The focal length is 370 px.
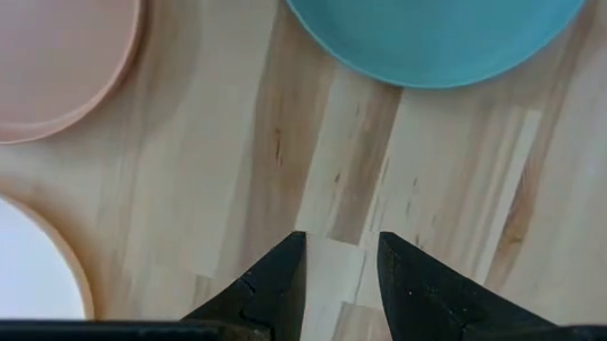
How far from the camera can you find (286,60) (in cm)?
23.5

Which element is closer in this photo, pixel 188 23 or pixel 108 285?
pixel 188 23

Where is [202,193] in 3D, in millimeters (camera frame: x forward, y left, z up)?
(247, 66, -15)

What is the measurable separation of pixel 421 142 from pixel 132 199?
194 mm

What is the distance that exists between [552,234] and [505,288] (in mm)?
47

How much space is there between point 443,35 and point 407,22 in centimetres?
2.3

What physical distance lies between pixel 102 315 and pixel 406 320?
0.252 m

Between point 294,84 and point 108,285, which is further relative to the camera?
point 108,285

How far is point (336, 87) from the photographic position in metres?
0.235

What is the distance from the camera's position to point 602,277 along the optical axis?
237mm

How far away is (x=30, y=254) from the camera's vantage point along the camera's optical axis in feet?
0.839

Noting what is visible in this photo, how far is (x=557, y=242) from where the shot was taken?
23.7 centimetres

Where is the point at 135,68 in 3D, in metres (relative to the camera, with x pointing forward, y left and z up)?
(0.241, 0.107, 0.065)

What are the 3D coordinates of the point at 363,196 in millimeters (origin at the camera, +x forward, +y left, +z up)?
(241, -39, -17)

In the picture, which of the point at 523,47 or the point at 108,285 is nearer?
the point at 523,47

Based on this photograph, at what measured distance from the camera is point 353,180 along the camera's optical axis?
0.788ft

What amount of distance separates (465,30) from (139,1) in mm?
198

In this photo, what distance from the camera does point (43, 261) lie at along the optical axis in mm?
256

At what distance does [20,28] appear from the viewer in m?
0.242

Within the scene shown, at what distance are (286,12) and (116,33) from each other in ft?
0.355

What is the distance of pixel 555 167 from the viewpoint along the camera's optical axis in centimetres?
23.2
